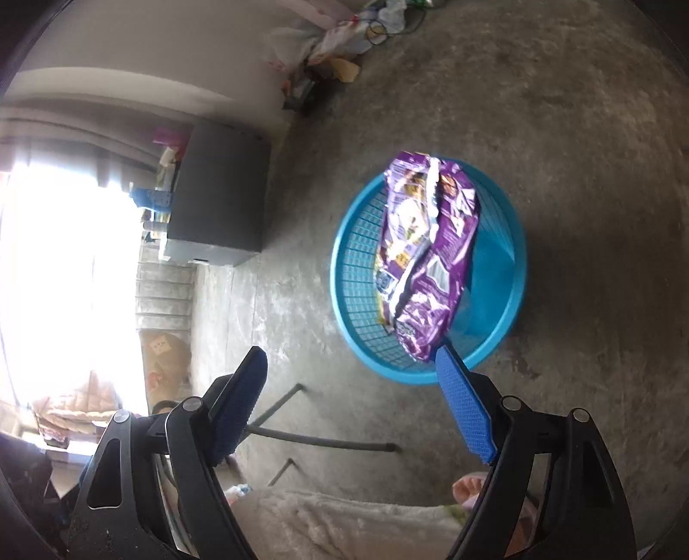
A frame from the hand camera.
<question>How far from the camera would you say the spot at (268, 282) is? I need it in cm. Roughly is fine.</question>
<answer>About 90cm.</answer>
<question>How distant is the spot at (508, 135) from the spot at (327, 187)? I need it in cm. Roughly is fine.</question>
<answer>About 49cm.</answer>
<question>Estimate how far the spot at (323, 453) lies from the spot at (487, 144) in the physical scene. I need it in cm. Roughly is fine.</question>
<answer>About 82cm.</answer>
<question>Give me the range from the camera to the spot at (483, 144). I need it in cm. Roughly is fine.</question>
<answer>About 39cm.</answer>
